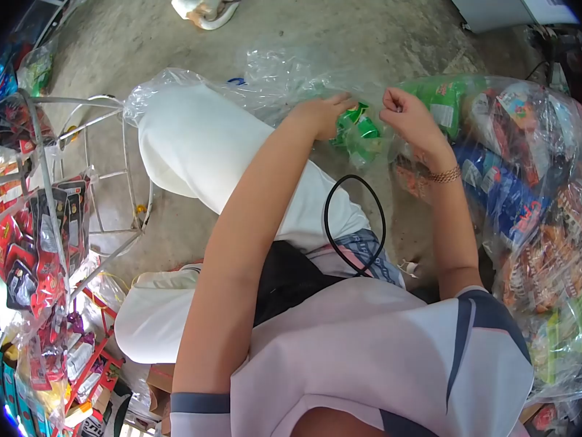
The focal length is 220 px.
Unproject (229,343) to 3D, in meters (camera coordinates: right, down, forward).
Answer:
(-0.055, 0.110, 0.170)

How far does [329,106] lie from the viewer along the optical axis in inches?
13.27

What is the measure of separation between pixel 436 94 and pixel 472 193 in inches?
9.84

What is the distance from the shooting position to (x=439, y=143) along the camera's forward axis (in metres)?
0.249

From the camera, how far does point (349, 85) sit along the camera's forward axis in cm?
36.3

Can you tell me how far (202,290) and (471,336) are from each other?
0.237 metres

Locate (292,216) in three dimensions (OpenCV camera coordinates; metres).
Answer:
(0.003, -0.003, 0.327)

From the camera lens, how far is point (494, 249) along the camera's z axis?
0.999 feet

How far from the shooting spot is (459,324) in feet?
0.400

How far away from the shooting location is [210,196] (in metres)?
0.320

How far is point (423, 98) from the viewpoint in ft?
1.422

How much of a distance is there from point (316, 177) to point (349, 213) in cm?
8.1

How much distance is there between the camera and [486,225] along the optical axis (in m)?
0.302

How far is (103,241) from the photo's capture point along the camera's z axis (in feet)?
2.566

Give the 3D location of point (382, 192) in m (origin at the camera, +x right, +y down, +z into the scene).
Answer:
(0.331, -0.094, 0.760)

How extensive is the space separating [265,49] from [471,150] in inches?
26.02
